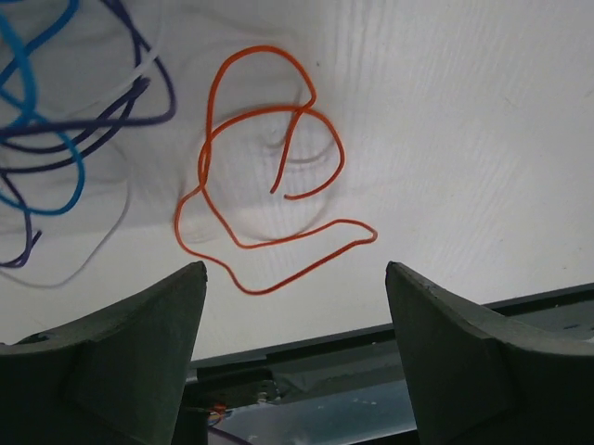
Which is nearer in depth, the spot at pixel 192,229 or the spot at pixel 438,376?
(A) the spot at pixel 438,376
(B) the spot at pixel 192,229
A
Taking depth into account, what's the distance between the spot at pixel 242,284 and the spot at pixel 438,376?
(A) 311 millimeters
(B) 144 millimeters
B
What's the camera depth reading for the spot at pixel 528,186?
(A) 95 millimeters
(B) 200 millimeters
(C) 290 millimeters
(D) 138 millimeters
B
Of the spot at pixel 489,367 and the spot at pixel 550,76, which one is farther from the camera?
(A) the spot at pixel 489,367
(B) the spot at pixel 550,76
B
